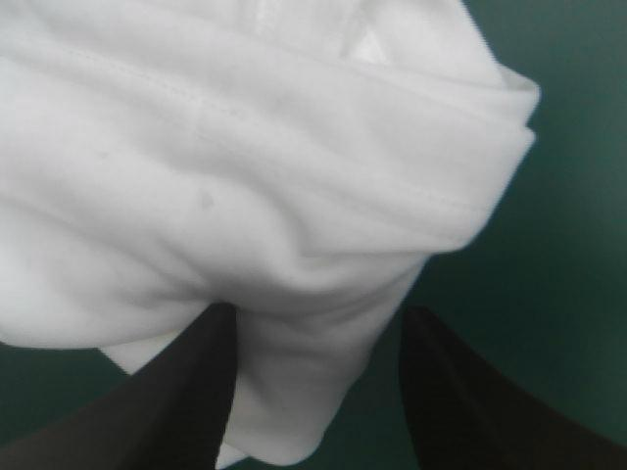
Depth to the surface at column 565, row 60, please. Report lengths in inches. about 4.4in
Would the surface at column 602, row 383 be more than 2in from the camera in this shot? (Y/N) Y
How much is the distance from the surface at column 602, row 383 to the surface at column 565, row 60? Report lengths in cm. about 7.9cm
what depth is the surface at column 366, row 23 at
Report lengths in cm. about 10.6cm
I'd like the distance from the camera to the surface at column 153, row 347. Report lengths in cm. about 14.1cm
